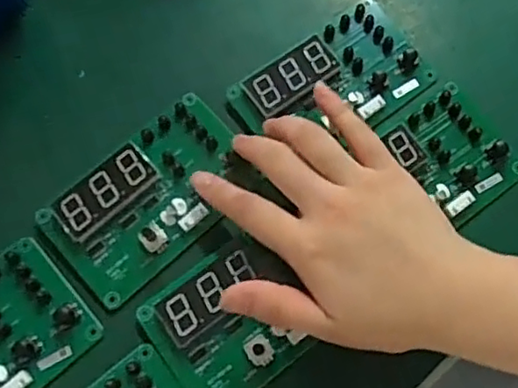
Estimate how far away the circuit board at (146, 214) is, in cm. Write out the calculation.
Opposite edges: (68, 265), (231, 132)
Actual size ≈ 12.7 cm
Apparent size = √((231 − 68)² + (265 − 132)²) = 210 px
Focal length ≈ 620 px
Distance from the camera = focal length × actual size / apparent size = 620 × 12.7 / 210 = 37.5 cm
